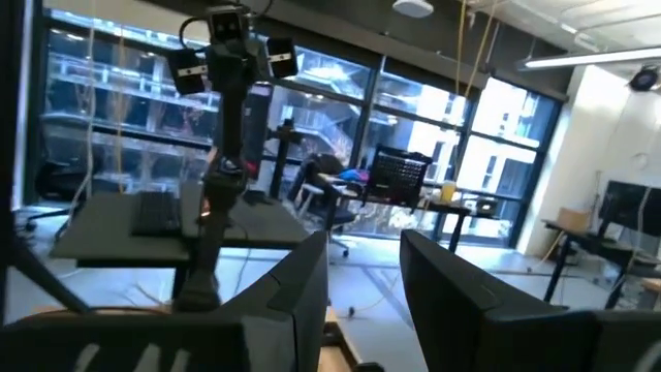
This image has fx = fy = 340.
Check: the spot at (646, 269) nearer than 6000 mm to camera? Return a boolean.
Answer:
True
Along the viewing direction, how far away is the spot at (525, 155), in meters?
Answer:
5.637 m
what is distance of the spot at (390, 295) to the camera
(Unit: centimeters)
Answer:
345.2 cm
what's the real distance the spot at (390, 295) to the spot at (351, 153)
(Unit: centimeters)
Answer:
207.8 cm
